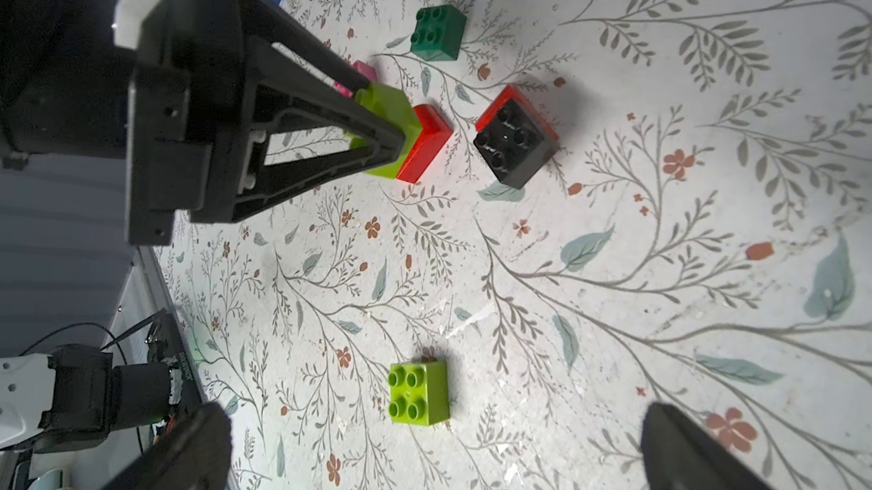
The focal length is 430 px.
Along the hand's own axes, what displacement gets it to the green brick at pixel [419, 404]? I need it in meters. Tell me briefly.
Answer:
You'd move 0.014 meters left, 0.132 meters down and 0.109 meters forward.
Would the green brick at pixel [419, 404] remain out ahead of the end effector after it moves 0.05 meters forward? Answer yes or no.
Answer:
Yes.
